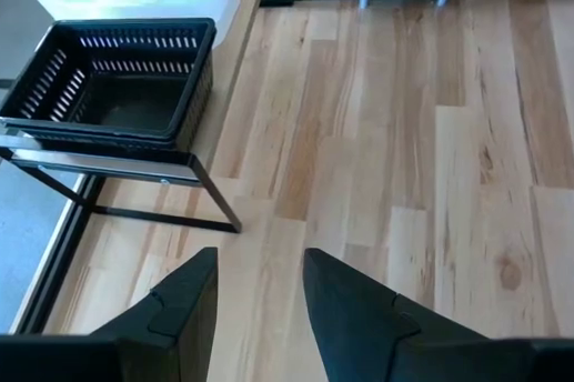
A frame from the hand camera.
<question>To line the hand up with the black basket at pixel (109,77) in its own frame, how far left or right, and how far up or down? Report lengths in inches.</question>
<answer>5.2 in left, 2.0 in up</answer>
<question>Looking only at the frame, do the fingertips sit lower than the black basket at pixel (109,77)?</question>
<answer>yes</answer>
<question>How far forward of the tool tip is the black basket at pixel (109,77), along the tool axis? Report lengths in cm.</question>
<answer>27.2 cm</answer>
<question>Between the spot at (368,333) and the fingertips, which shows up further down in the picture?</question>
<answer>the spot at (368,333)</answer>
